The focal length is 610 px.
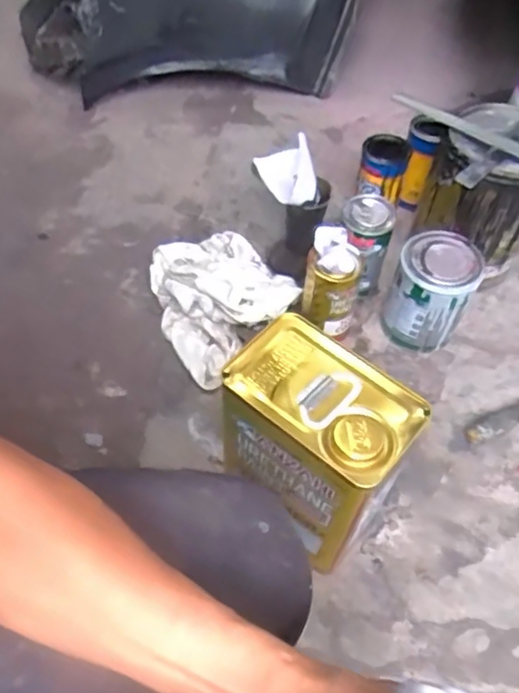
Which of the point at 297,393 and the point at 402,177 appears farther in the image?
the point at 402,177

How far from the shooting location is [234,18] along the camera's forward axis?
113.8 cm

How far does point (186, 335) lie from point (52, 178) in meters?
0.440

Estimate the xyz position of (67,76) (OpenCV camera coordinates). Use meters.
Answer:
(-0.385, -0.537, 1.251)

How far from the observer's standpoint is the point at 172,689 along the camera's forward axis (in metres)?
0.326

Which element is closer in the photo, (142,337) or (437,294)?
(437,294)

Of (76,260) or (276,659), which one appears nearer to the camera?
(276,659)

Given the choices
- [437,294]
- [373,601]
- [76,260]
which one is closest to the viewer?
[373,601]

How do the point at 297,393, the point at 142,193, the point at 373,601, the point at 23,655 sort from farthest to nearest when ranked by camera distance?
the point at 142,193
the point at 373,601
the point at 297,393
the point at 23,655

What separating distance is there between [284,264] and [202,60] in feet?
1.491

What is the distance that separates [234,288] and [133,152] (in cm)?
41.3

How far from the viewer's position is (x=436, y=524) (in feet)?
2.343

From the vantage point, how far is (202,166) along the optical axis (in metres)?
1.086

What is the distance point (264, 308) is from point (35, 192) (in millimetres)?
486

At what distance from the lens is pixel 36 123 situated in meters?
1.162

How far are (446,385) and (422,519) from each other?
0.644 feet

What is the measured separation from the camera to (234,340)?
0.847 m

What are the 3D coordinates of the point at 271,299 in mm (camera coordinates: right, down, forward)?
(16, -63, 862)

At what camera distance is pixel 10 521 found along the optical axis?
339mm

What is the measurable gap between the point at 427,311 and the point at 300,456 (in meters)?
0.344

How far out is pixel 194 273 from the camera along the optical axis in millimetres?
865

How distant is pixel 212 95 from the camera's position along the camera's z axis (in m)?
1.191

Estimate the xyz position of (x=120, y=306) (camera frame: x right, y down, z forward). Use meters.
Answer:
(-0.206, -0.058, 0.910)
